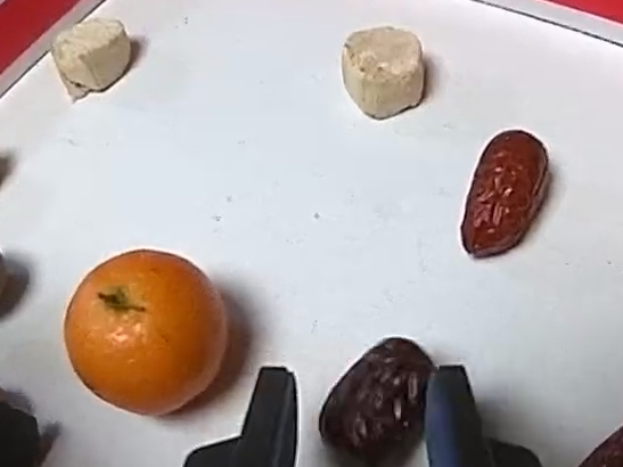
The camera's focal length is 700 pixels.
[INFO] the dark red date seen at (507, 191) vs the orange seen at (146, 320) nearer: The orange
[INFO] true width of the dark red date seen at (507, 191): 16 mm
[INFO] the dark red date seen at (507, 191) tip-to-tip length: 30 mm
